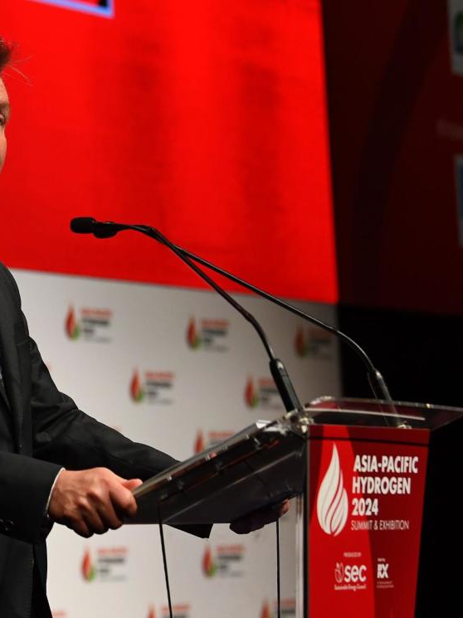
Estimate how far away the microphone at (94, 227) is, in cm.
394.3
